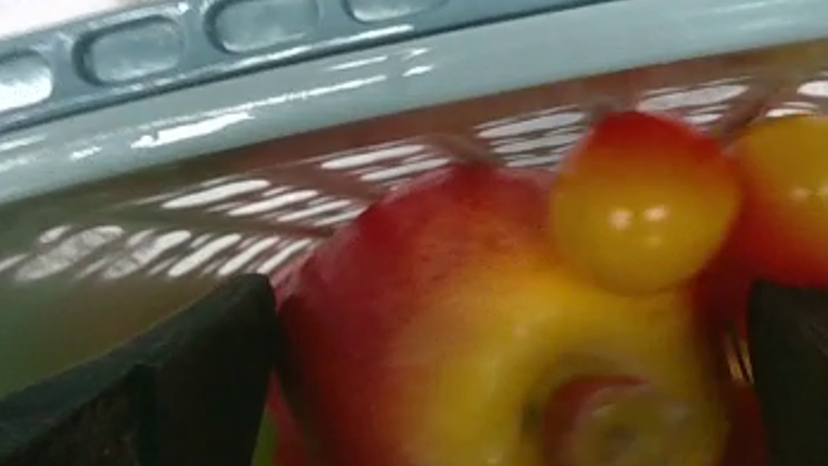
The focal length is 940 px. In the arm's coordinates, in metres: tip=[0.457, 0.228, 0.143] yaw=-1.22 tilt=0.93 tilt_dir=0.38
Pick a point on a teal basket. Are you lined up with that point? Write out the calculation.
Teal basket: pixel (60, 184)
Where the gripper would land if it went straight down: (511, 292)
Error right in the picture ~ -0.043 m
Error up in the picture ~ 0.016 m
Picture right, in the arm's axes = (cos(yaw), sin(yaw)) = (cos(-1.22), sin(-1.22)) = (0.344, -0.939)
Picture up, in the arm's axes = (-sin(yaw), cos(yaw)) = (0.939, 0.344)
Move = error right * picture right + error up * picture up = -0.043 * (0.344, -0.939) + 0.016 * (0.939, 0.344) = (0.000, 0.046) m
New position = tip + move = (0.457, 0.228) + (0.000, 0.046) = (0.457, 0.274) m
Length of the move = sqrt(0.000**2 + 0.046**2) = 0.046 m
Lined up (within 0.02 m)? 0.046 >= 0.02, so no
